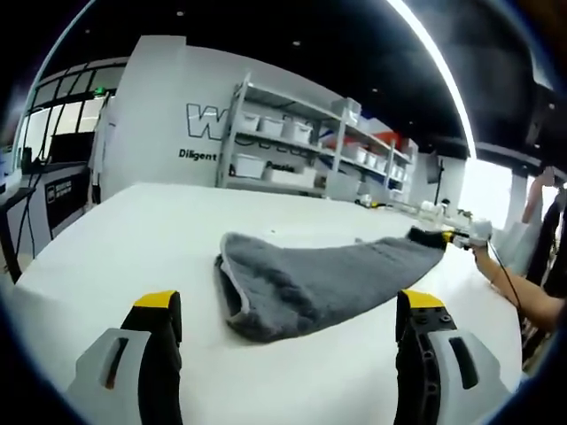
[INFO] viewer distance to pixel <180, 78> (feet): 5.7
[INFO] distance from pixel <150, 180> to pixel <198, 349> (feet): 8.5
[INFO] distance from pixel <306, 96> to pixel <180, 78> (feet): 6.7
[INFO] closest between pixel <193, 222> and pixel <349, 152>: pixel <193, 222>
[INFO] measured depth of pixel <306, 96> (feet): 9.1
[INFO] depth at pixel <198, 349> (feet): 0.4
